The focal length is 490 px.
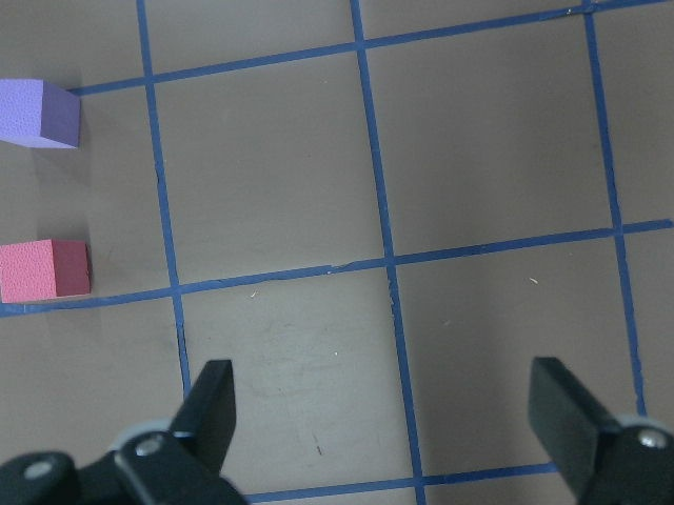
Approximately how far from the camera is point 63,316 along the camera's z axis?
0.555 metres

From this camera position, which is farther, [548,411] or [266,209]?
[266,209]

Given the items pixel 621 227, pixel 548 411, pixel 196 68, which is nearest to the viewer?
pixel 548 411

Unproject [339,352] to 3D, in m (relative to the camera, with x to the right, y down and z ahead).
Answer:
(-0.007, 0.110, 0.533)

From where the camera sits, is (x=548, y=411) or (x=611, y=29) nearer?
(x=548, y=411)

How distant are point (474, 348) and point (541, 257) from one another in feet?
0.394

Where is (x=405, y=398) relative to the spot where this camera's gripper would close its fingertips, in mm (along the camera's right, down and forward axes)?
(53, 119, 368)

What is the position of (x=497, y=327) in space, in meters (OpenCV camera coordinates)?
(0.161, 0.081, 0.521)

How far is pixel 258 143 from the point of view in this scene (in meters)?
0.542

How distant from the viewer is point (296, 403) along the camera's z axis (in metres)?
0.535

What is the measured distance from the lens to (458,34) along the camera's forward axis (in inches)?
20.78

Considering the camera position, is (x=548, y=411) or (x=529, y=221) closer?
(x=548, y=411)

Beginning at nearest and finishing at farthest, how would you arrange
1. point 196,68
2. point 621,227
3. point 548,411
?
point 548,411
point 621,227
point 196,68

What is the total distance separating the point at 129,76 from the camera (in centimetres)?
55.4

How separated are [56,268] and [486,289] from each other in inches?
17.55

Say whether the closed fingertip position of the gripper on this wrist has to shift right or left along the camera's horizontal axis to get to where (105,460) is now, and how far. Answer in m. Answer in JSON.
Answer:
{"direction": "left", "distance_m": 0.062}

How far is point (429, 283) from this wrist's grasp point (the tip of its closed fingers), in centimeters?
37.6

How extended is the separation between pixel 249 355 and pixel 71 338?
0.205 meters

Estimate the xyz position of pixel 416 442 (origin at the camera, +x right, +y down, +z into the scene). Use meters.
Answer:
(0.076, 0.205, 0.526)

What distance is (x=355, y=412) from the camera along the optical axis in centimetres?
53.1

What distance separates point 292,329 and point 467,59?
347mm

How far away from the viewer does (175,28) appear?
550 mm

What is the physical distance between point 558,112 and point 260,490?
518 millimetres

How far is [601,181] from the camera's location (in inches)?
20.29

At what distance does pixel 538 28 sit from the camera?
1.712 ft

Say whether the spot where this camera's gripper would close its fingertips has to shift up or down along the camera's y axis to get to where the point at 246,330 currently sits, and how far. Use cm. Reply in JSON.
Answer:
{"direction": "down", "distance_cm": 4.9}

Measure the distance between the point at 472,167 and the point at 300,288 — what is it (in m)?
0.226
